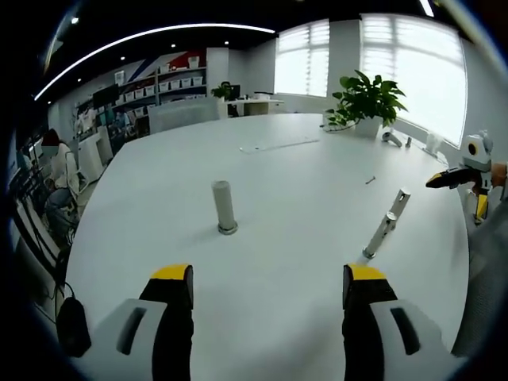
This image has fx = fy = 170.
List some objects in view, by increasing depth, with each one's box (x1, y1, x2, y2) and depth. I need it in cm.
1. white cylinder: [363, 211, 397, 258]; 13.6 cm
2. white cylinder: [390, 188, 411, 218]; 17.5 cm
3. white cylinder: [212, 181, 237, 235]; 20.1 cm
4. white desk: [67, 114, 468, 381]; 24.0 cm
5. green potted plant: [325, 70, 406, 137]; 62.4 cm
6. green potted plant: [211, 82, 231, 101]; 263.9 cm
7. white storage bin: [135, 88, 144, 99]; 290.9 cm
8. white storage bin: [144, 85, 155, 96]; 302.6 cm
9. white storage bin: [159, 82, 169, 92]; 319.7 cm
10. white storage bin: [188, 56, 199, 68]; 323.9 cm
11. white desk: [218, 98, 284, 119]; 330.4 cm
12. white storage bin: [171, 79, 180, 90]; 333.8 cm
13. white storage bin: [192, 76, 203, 86]; 362.1 cm

